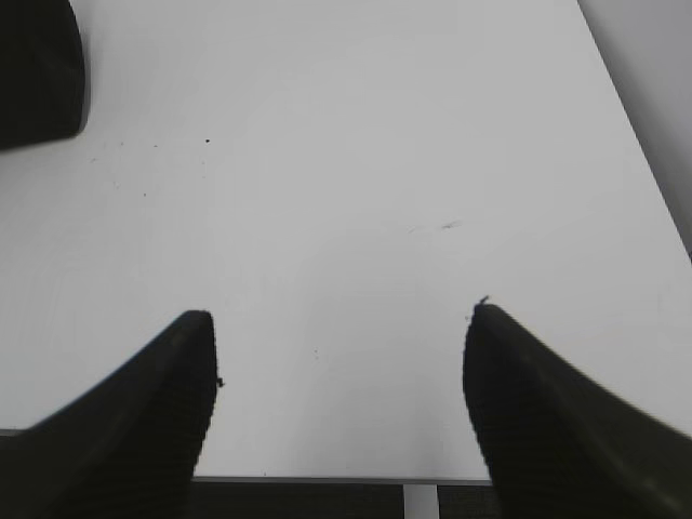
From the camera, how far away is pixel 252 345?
13.72 inches

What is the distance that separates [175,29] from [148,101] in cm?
10.3

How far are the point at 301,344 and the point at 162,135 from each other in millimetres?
226

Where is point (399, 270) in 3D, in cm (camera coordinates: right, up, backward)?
(3.7, -2.2, -38.0)

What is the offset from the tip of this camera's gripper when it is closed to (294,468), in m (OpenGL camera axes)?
(-0.030, -0.107, -0.187)

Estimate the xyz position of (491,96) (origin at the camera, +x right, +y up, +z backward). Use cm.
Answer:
(12.9, 12.9, -48.1)

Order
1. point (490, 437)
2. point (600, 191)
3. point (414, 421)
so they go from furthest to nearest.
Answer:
point (600, 191) → point (414, 421) → point (490, 437)

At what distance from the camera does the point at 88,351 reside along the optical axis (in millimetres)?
345

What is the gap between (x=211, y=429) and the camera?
1.048 feet

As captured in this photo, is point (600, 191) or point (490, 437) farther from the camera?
point (600, 191)

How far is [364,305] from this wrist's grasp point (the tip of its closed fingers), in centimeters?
24.4

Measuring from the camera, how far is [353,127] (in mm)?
459

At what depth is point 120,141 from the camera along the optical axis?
44.7 cm

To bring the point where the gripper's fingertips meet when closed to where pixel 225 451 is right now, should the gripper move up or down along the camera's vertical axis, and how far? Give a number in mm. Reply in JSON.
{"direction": "down", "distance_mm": 99}

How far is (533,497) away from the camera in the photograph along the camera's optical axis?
0.087m

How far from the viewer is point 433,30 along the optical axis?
1.752ft

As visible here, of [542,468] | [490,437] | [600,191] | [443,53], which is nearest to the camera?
[542,468]

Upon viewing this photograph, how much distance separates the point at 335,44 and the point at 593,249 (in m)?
0.304

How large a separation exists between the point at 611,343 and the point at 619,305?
3.1cm

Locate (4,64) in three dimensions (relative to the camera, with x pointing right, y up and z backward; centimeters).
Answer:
(-25.8, 13.2, -40.1)

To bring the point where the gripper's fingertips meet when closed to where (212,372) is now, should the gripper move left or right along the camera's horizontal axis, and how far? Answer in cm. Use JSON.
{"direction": "left", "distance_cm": 2.9}

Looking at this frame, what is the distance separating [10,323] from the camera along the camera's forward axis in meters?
0.355

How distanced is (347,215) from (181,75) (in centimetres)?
22.1

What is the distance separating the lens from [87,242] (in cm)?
39.1

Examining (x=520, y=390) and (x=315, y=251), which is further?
(x=315, y=251)

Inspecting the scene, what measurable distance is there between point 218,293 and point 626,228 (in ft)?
0.994

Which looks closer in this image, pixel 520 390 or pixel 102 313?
pixel 520 390
